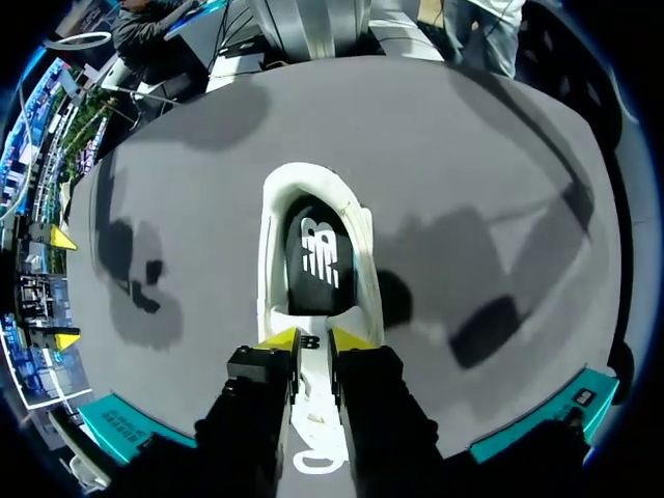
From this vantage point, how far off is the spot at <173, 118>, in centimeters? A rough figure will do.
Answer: 28 cm
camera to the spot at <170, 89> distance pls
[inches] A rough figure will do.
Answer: 42 in
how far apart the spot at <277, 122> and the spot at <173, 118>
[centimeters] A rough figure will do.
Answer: 23 cm
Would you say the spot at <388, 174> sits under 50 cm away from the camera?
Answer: yes
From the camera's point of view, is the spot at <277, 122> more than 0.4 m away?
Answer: no
